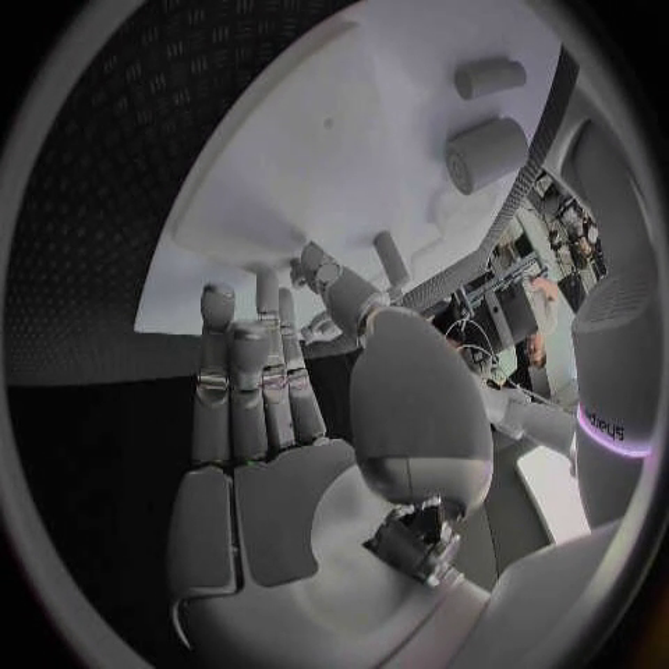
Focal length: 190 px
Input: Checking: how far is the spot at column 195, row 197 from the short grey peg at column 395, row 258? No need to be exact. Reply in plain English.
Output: I'd say 133 mm.
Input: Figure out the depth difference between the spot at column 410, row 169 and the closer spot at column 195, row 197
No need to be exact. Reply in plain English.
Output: My estimate is 38 mm.
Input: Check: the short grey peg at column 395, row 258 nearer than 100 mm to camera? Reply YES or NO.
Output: NO.
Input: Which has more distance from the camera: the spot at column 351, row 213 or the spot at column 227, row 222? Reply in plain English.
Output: The spot at column 351, row 213 is further.
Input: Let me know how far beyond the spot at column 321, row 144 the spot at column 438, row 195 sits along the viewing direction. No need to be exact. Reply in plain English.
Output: I'd say 65 mm.
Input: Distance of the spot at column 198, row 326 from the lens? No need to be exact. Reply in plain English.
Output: It's about 161 mm away.
